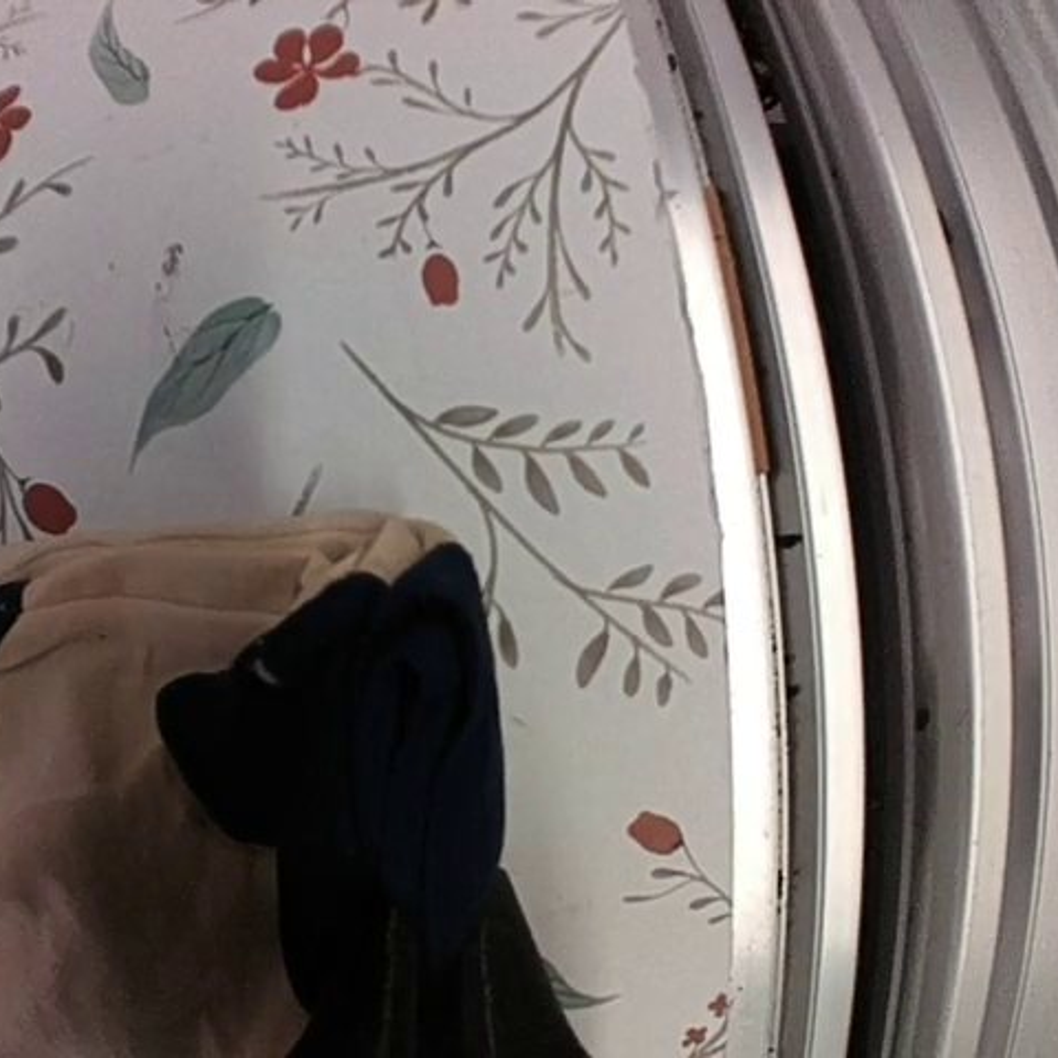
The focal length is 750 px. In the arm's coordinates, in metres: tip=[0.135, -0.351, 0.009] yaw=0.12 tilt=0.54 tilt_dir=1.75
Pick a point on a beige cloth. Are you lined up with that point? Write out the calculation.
Beige cloth: pixel (42, 902)
Going straight down, the gripper lands at: (439, 898)
Gap right in the picture ≈ -0.057 m
Gap up in the picture ≈ -0.003 m
Picture right, in the arm's axes = (cos(yaw), sin(yaw)) = (cos(0.12), sin(0.12)) = (0.993, 0.120)
Picture up, in the arm's axes = (-sin(yaw), cos(yaw)) = (-0.120, 0.993)
Move = gap right * picture right + gap up * picture up = -0.057 * (0.993, 0.120) + (-0.003) * (-0.120, 0.993) = (-0.056, -0.010) m
New position = tip + move = (0.135, -0.351) + (-0.056, -0.010) = (0.079, -0.361) m
Distance to move = sqrt((-0.056)^2 + (-0.010)^2) = 0.057 m
Lined up (within 0.02 m)? 0.057 >= 0.02, so no
